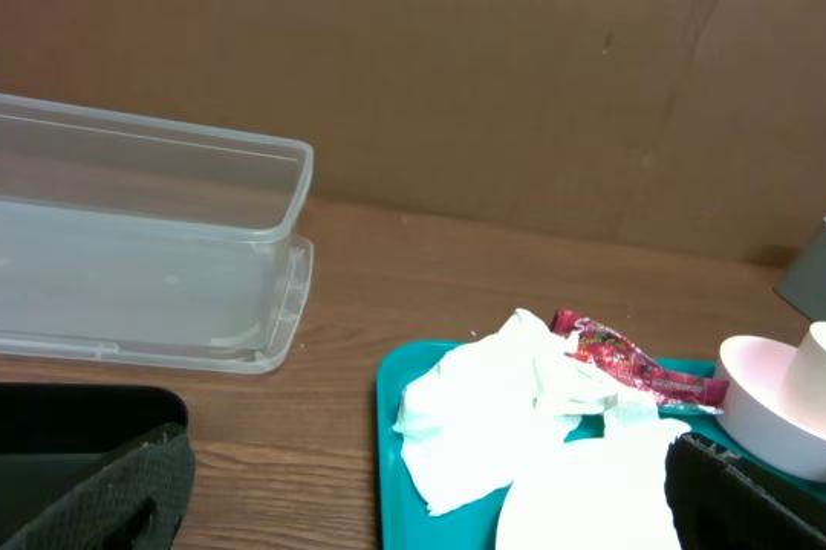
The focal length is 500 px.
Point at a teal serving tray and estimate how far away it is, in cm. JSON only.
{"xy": [470, 521], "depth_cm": 26.8}
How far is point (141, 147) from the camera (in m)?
0.427
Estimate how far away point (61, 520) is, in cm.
6.3
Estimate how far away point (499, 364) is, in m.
0.340
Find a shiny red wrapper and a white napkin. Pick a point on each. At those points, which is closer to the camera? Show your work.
Shiny red wrapper: at (609, 352), depth ≈ 37.3 cm
White napkin: at (494, 407), depth ≈ 32.2 cm
Depths: 32.2 < 37.3
Answer: white napkin
